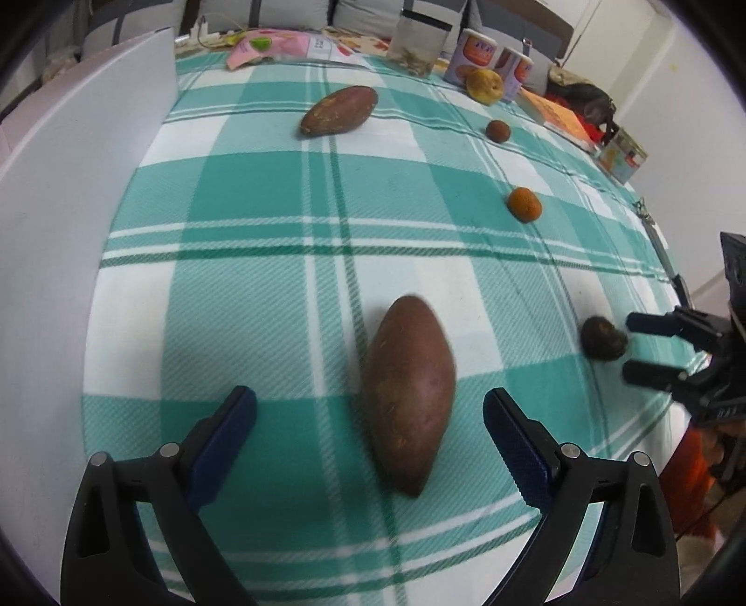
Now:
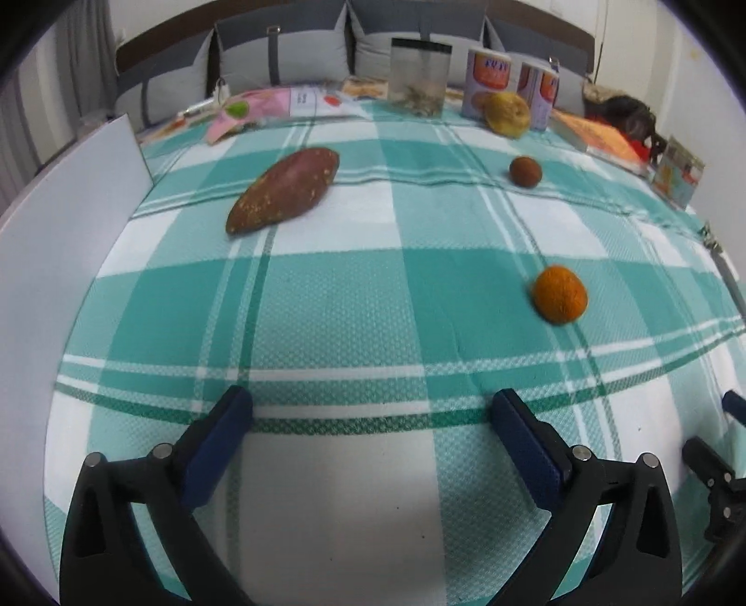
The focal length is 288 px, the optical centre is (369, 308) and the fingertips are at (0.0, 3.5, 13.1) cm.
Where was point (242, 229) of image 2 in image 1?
[312, 132]
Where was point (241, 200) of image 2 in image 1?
[315, 111]
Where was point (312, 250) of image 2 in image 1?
[368, 154]
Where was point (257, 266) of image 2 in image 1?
[329, 158]
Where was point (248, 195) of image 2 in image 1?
[321, 108]
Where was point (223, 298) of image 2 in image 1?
[309, 174]
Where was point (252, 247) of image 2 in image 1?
[320, 146]
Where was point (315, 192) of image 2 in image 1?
[364, 117]
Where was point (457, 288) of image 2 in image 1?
[465, 190]
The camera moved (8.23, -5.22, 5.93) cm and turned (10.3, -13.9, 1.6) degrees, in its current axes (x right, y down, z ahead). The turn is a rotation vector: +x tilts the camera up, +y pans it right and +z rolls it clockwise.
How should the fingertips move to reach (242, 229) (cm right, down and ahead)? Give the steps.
Match in image 1: (312, 132)
Lens distortion: noticeable, but triangulation still works here
With the camera's turn undone = (312, 132) rotated by (-10.3, 13.9, -1.6) degrees = (381, 200)
Shift in x = 381 − 242 = 139 px
Pixels from centre = 381 − 369 = 12 px
Depth = (focal length × move right − pixels from centre × move ahead) ÷ shift = (288 × 8.23 − 12 × 5.93) ÷ 139 = (2370.24 − 71.16) ÷ 139 = 2299.08 ÷ 139 = 16.5 cm
Right of the camera ≈ -8.1 cm
Down from the camera ≈ -5.0 cm
From the fingertips = (right, down, depth) − fingertips = (-8.1, -5.0, 16.5) − (0.0, 3.5, 13.1) = (-8.1, -8.5, 3.4) cm
Between the fingers? no
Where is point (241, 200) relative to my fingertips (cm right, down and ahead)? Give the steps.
Match in image 1: (315, 111)
Lens distortion: noticeable, but triangulation still works here
With the camera's turn undone = (315, 111) rotated by (-10.3, 13.9, -1.6) degrees = (383, 182)
Shift in x = 383 − 241 = 142 px
Pixels from centre = 383 − 369 = 14 px
Depth = (focal length × move right − pixels from centre × move ahead) ÷ shift = (288 × 8.23 − 14 × 5.93) ÷ 142 = (2370.24 − 83.02) ÷ 142 = 2287.22 ÷ 142 = 16.1 cm
Right of the camera ≈ -8.1 cm
Down from the camera ≈ -6.8 cm
From the fingertips = (right, down, depth) − fingertips = (-8.1, -6.8, 16.1) − (0.0, 3.5, 13.1) = (-8.1, -10.3, 3.0) cm
Between the fingers? no
